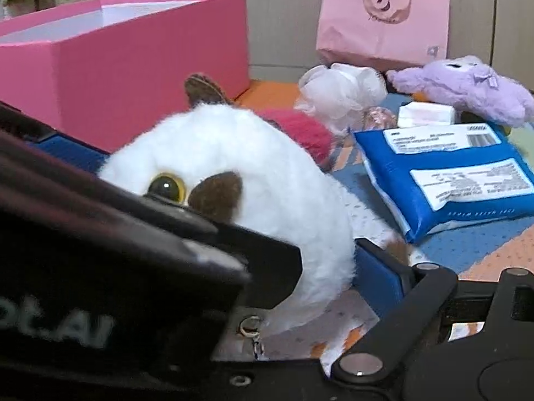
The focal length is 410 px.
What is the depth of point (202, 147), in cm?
10.0
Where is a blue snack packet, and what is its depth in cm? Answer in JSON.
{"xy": [451, 175], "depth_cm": 21.2}
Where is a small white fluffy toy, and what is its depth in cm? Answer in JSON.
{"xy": [218, 160], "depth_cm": 9.8}
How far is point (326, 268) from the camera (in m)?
0.113
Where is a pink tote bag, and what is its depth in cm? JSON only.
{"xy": [383, 16], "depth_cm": 89.0}
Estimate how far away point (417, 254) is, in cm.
19.6
